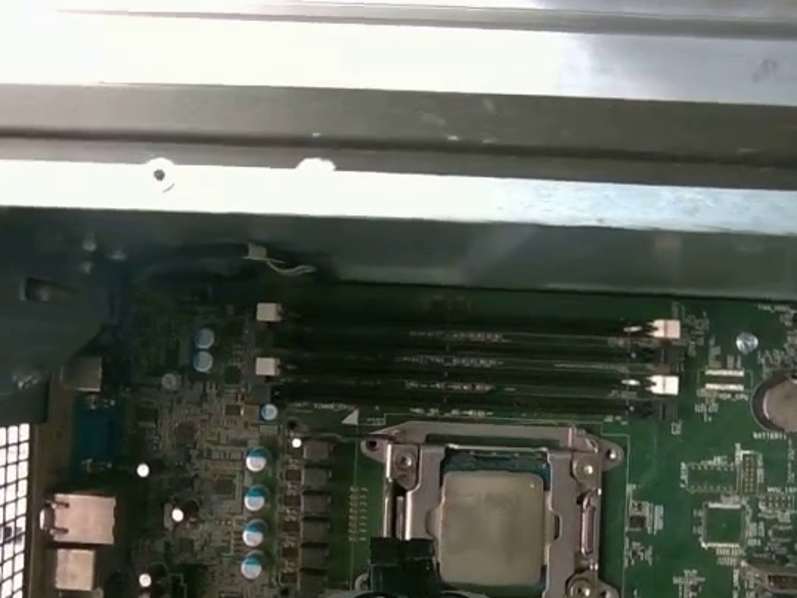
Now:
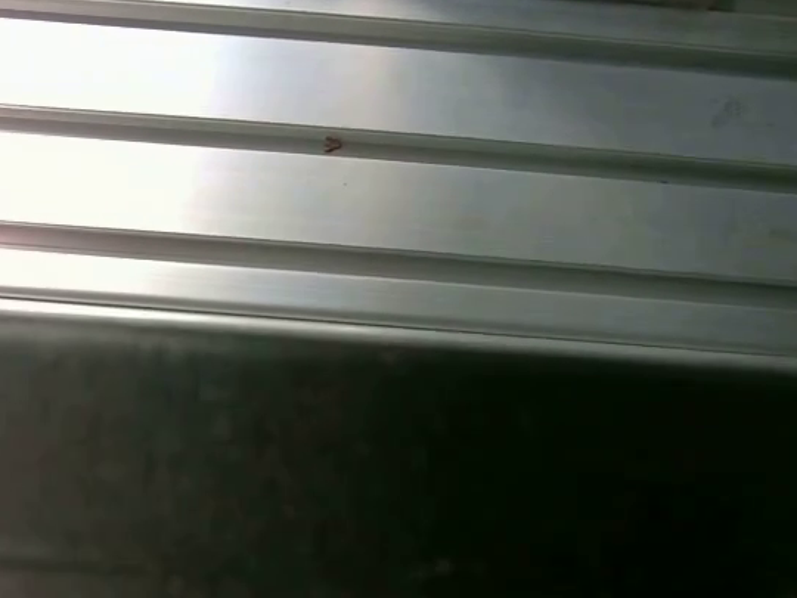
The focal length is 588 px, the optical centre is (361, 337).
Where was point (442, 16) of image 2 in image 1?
[543, 4]
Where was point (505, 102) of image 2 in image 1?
[594, 69]
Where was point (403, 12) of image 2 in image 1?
[513, 2]
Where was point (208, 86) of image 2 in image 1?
[369, 64]
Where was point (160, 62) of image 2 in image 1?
[331, 47]
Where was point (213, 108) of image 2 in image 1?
[374, 81]
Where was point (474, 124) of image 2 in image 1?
[571, 86]
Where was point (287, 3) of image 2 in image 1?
out of view
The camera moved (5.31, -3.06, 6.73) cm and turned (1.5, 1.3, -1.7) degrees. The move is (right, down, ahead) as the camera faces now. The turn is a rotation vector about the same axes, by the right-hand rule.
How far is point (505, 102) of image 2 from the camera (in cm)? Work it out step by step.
Match in image 1: (594, 69)
Lens distortion: small
With the camera's turn undone = (594, 69) rotated by (-1.5, -1.3, 1.7) degrees = (584, 96)
Shift in x = 584 - 505 = 79 px
Pixels from centre = 584 - 361 = 223 px
Depth = (focal length * move right - pixels from centre * move ahead) / shift = (588 * 5.31 - 223 * 6.73) / 79 = (3122.28 - 1500.79) / 79 = 1621.49 / 79 = 20.5 cm
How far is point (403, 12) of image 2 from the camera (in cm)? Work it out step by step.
Match in image 1: (513, 2)
Lens distortion: small
With the camera's turn undone = (513, 2) rotated by (-1.5, -1.3, 1.7) degrees = (506, 28)
Shift in x = 506 - 403 = 103 px
Pixels from centre = 506 - 361 = 145 px
Depth = (focal length * move right - pixels from centre * move ahead) / shift = (588 * 5.31 - 145 * 6.73) / 103 = (3122.28 - 975.85) / 103 = 2146.43 / 103 = 20.8 cm
